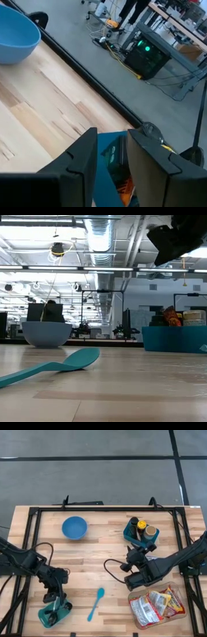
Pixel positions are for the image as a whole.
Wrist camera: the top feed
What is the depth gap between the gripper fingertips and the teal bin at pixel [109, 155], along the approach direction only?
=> approximately 6.2 inches
